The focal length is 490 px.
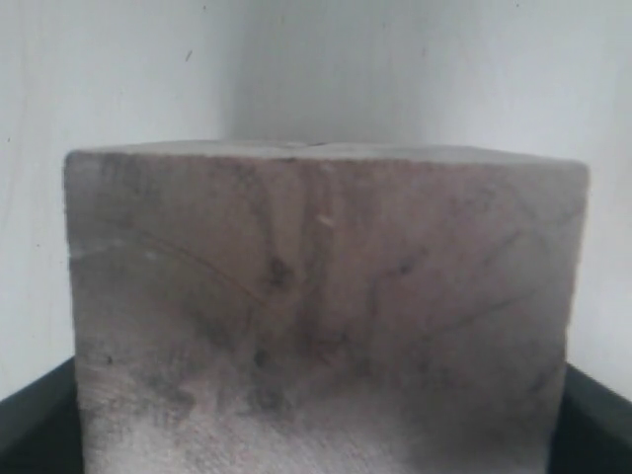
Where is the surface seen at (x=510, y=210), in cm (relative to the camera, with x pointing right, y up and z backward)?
(2.7, 0.1, -6.7)

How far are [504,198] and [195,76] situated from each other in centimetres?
12.8

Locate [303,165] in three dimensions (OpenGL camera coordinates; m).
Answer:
(-0.001, 0.007, -0.066)

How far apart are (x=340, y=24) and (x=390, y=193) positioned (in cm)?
12.1

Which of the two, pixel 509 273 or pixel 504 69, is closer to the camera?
pixel 509 273

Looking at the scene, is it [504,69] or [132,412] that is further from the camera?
[504,69]

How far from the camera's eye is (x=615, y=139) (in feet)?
0.59

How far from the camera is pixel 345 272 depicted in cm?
6.8

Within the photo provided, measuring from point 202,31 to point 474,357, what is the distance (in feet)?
0.46

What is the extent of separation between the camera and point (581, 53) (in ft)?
0.58

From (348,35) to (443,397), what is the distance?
0.436ft

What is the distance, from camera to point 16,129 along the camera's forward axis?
16.4 cm

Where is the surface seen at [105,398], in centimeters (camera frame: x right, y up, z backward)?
(-3.1, -2.7, -7.2)

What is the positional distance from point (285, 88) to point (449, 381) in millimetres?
123

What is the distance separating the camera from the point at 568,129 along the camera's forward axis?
178 mm

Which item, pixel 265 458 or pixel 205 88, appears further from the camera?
pixel 205 88

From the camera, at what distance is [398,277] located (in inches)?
2.69

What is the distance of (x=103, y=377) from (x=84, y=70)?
0.13 m

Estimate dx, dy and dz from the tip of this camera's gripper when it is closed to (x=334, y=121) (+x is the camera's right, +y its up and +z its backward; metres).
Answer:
(0.007, 0.065, -0.051)

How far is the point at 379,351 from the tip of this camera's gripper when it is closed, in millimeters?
53

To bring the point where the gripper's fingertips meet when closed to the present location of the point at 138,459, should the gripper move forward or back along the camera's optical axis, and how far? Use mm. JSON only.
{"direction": "back", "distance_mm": 45}

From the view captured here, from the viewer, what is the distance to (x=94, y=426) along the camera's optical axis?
0.07 m

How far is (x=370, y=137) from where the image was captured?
0.17 m

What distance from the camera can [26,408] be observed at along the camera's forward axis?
0.08 metres

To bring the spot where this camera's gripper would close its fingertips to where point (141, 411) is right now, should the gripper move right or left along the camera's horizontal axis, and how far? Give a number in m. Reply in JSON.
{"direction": "left", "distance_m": 0.025}
